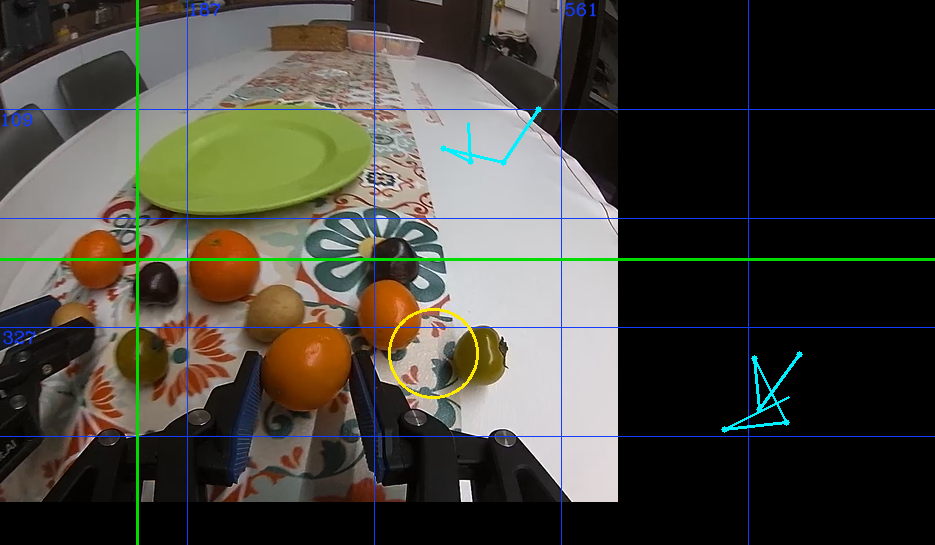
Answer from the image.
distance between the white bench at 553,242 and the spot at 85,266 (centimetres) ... 35.4
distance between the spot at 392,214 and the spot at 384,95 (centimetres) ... 34.5
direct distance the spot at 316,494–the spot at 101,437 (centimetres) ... 8.6
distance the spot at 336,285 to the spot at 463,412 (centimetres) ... 9.9
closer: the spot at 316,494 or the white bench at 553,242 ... spot at 316,494
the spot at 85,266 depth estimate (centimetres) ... 15.5
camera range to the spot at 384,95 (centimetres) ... 46.5
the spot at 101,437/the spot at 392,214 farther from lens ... spot at 392,214
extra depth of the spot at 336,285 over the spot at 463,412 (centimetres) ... 5.7
